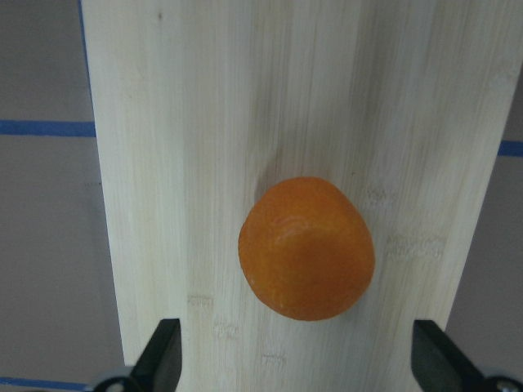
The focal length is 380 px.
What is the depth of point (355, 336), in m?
0.284
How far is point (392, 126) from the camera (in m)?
0.221
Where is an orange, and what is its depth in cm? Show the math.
Pixel: (306, 251)
Edge pixels: (257, 202), (355, 301)
Apparent size = sqrt((355 - 257)^2 + (301 - 202)^2) = 139 px
Actual size ≈ 7.3 cm
Depth = focal length * actual size / apparent size = 380 * 7.3 / 139 = 20.0 cm
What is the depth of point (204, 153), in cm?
23.5
